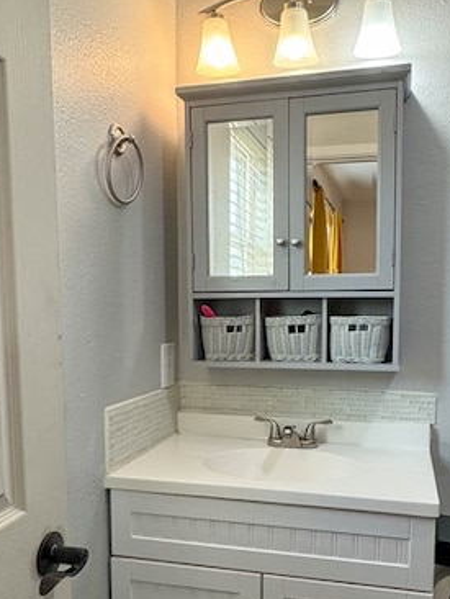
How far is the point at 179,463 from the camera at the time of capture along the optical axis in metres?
1.44

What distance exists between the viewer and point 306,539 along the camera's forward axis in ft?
3.88

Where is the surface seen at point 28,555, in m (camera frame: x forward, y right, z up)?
(0.74, -0.26, -0.34)

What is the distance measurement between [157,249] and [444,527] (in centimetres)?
108

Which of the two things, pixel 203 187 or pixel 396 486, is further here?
pixel 203 187

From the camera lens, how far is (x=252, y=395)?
1.72 meters

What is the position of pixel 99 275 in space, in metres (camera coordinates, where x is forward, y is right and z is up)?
(1.39, -0.29, 0.04)

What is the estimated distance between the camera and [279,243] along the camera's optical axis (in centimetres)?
158

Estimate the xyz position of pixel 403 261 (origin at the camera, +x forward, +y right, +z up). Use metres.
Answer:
(1.59, 0.50, 0.10)

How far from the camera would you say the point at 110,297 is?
1.44 metres

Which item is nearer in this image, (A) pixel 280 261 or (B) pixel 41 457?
(B) pixel 41 457

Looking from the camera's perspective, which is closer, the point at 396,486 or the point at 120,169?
the point at 396,486

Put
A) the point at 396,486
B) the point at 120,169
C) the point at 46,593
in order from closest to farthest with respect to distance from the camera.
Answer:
the point at 46,593, the point at 396,486, the point at 120,169

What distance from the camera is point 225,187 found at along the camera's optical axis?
167cm

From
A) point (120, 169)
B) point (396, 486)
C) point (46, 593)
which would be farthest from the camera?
point (120, 169)

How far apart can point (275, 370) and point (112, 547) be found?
0.68m

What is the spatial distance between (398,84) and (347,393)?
2.75ft

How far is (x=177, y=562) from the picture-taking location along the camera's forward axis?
127 centimetres

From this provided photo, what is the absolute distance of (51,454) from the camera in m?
0.81

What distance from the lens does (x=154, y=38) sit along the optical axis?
1.69 m

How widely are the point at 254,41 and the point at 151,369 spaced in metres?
1.00

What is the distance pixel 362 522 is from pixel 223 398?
2.26 ft

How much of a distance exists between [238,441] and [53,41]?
1098 millimetres
